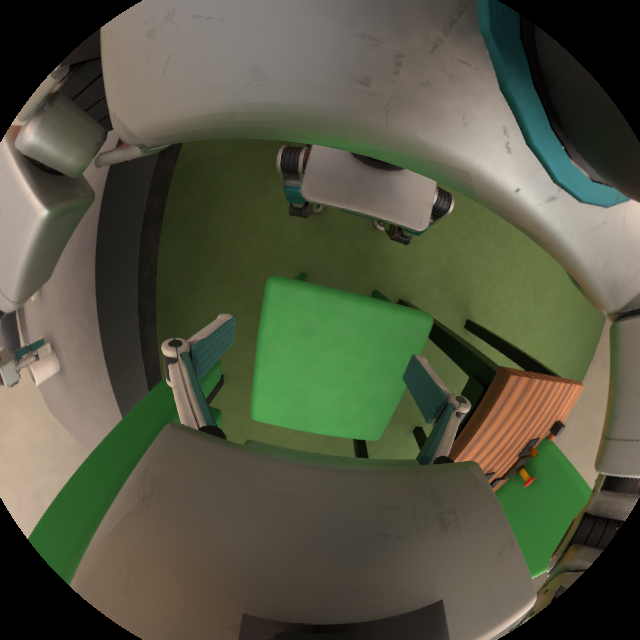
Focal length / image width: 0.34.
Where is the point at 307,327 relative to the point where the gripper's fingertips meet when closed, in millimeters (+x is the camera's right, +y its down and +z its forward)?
(-35, -4, 399)

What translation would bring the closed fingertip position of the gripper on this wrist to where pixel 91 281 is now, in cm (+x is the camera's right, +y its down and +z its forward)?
(-40.8, -9.2, 6.4)

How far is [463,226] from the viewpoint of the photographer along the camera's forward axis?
0.917 m

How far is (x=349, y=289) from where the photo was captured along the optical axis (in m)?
1.039

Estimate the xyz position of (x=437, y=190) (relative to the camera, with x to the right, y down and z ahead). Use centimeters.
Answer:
(30.6, -33.8, 44.9)

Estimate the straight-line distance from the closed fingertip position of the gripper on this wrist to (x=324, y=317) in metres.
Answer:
0.391

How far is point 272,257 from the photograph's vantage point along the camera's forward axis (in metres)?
0.999

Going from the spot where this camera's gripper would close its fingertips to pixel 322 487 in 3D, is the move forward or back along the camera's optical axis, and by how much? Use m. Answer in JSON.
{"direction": "back", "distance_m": 0.132}

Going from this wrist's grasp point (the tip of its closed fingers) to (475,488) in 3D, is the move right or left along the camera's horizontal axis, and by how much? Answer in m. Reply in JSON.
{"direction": "right", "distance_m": 0.041}

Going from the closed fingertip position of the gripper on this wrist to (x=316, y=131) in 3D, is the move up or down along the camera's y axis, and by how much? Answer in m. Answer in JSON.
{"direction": "up", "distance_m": 0.079}

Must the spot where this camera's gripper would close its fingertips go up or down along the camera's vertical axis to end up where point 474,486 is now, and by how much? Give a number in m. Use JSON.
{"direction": "down", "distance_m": 0.024}

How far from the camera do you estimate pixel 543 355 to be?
114.5 centimetres

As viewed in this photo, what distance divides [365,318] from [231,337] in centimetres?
44.0

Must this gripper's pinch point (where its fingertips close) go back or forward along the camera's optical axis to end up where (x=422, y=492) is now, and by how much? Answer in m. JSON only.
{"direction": "back", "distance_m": 0.132}

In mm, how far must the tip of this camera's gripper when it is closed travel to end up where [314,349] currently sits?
422

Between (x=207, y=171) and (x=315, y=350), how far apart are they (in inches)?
41.69

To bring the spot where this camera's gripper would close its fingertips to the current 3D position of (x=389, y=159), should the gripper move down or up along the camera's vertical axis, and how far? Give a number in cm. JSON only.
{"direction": "up", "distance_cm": 7.6}

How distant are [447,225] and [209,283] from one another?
126.5cm

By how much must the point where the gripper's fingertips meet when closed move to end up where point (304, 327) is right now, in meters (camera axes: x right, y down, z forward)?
(-0.043, -0.004, 0.399)

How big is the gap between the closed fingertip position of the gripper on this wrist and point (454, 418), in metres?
0.107
